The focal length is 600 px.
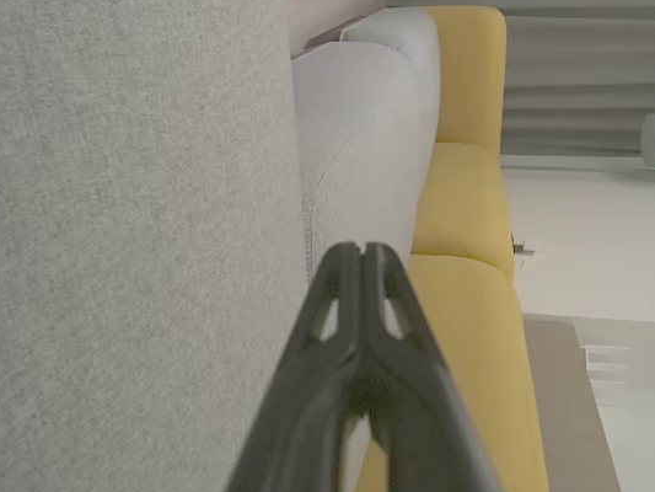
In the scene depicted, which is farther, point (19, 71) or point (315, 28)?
point (315, 28)

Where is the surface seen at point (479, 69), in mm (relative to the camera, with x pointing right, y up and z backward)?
(706, 821, -2715)

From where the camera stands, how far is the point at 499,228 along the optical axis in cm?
195.3

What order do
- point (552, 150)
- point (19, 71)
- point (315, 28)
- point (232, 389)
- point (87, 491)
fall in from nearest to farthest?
point (19, 71), point (87, 491), point (232, 389), point (315, 28), point (552, 150)

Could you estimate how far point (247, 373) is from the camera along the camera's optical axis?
30.1cm

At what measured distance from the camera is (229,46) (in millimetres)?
271

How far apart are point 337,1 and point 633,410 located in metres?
1.75

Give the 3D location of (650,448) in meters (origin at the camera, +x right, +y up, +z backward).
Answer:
(0.985, -0.618, -1.792)

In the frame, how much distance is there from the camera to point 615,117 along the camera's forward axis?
11.454 feet

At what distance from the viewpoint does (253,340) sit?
31.1 centimetres

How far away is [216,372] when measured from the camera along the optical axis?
26.6 cm

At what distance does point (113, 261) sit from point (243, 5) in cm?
16.1

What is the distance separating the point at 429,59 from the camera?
211.8 centimetres

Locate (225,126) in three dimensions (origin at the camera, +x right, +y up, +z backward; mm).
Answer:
(-46, 54, -269)

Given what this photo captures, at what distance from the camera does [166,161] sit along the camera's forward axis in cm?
21.8

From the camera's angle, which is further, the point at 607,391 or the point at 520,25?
the point at 520,25

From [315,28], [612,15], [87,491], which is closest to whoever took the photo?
[87,491]

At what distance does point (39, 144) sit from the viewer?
0.514ft

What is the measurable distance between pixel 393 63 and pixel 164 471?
4.249ft

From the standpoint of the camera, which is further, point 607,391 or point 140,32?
point 607,391

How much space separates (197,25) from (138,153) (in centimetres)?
7.2

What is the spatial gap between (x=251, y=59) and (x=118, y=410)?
183 millimetres

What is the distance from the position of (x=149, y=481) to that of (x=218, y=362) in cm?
6.2
